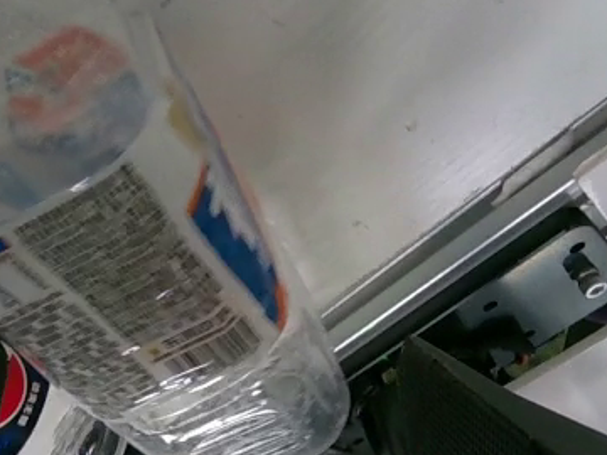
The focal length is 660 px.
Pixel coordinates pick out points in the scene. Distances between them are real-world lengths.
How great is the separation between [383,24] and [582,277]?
0.555 ft

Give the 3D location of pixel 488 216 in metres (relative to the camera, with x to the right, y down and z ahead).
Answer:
(0.067, -0.004, 0.252)

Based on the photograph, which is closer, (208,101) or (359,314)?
(208,101)

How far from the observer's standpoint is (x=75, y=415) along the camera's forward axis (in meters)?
0.198

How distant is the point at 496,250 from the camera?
270mm

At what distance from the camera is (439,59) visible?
0.194 m

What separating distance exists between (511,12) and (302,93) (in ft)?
0.198

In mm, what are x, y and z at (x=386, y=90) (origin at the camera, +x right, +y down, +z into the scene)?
(23, -39, 196)

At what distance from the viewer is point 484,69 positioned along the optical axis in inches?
7.95

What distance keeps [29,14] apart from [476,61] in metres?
0.122

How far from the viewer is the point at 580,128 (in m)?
0.234

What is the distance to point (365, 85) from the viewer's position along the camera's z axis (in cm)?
19.2

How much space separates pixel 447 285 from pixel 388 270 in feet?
0.110

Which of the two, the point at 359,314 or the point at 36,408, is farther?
the point at 359,314

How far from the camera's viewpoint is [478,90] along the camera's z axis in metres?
0.206

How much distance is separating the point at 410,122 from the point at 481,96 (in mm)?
23

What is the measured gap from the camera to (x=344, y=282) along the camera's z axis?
0.828 ft

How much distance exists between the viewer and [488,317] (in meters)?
0.297

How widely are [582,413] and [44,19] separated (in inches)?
15.13

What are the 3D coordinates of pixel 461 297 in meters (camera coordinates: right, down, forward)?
(0.064, 0.029, 0.280)
